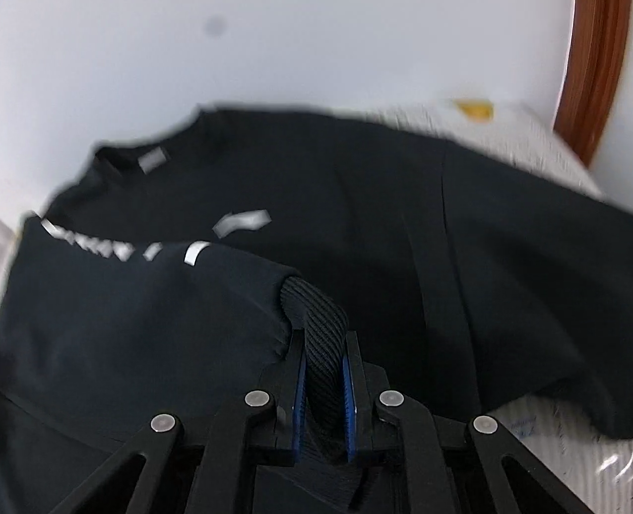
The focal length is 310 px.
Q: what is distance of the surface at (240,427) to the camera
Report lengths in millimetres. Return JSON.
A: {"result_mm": 64}
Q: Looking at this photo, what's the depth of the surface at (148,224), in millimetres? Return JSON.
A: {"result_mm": 269}
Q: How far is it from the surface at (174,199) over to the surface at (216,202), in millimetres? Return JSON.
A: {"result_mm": 55}
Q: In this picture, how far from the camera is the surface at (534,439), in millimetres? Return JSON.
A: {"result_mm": 121}
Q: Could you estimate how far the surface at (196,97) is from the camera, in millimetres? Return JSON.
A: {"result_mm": 286}
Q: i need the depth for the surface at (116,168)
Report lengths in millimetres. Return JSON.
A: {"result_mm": 317}
